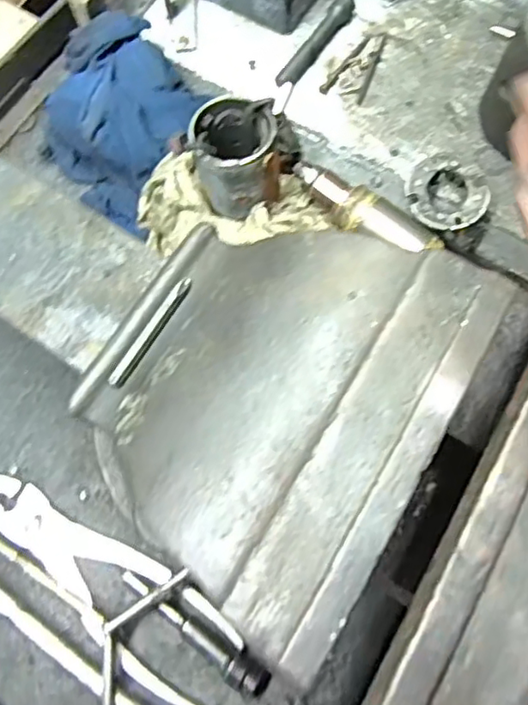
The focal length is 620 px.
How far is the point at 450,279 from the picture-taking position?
309 mm

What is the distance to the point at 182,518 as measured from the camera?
30.1 centimetres

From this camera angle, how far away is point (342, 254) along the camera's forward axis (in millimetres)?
329

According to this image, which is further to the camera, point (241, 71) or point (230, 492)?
point (241, 71)

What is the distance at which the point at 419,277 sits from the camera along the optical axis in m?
0.309

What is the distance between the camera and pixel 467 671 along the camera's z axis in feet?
0.886

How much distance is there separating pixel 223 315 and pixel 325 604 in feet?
0.500

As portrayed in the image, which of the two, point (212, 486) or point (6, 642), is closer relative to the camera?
point (212, 486)

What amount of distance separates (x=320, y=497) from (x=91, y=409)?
0.533 feet

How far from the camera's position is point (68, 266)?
44.2 cm

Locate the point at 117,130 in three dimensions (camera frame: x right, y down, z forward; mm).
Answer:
(-135, -206, 542)

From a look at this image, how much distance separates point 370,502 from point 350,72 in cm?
48.0

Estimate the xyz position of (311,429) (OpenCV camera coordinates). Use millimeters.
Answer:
(22, 34, 300)

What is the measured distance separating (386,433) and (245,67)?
0.476 metres

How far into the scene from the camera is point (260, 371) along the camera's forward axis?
1.047ft

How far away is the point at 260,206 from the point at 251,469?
1.026ft

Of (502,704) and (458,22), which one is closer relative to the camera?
(502,704)

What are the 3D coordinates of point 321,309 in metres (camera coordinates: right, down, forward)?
(0.030, -0.024, 0.321)

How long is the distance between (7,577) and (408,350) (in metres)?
0.404

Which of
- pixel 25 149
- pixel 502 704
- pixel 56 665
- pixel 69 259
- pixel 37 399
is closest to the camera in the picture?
pixel 502 704

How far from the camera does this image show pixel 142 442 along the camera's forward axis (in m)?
0.336

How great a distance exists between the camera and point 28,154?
0.635m

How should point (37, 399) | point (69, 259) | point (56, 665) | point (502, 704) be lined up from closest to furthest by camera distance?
point (502, 704) < point (69, 259) < point (56, 665) < point (37, 399)
